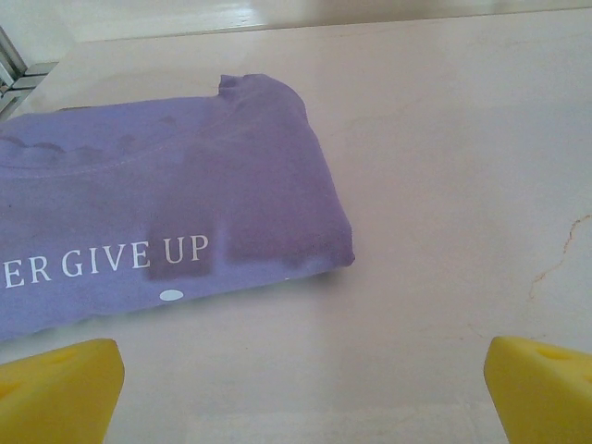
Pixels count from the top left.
The folded lavender shirt at (139,212) sits 17 cm from the camera.
Of the two, point (480,174) and point (51,55), the farther is point (51,55).
The distance from the camera to point (453,352) is 16 cm.
